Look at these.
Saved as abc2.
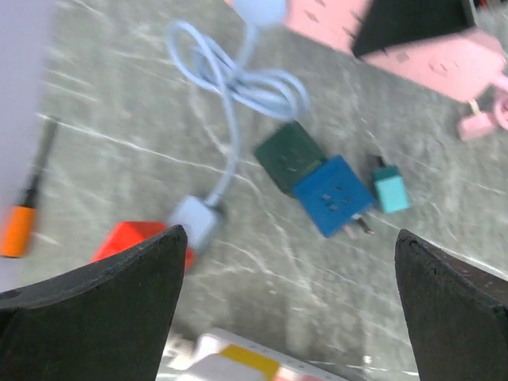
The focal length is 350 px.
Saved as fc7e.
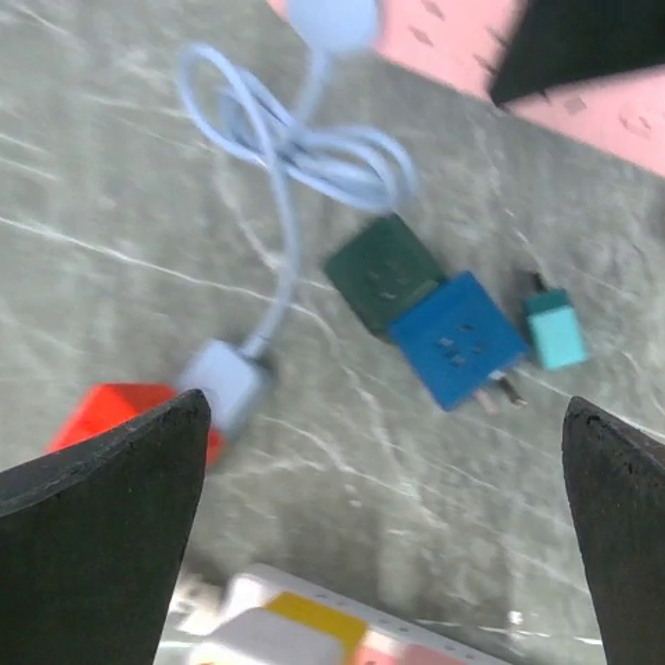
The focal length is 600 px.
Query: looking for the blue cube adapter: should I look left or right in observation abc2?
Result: Right.
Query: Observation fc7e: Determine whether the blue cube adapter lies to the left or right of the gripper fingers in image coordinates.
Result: Right.
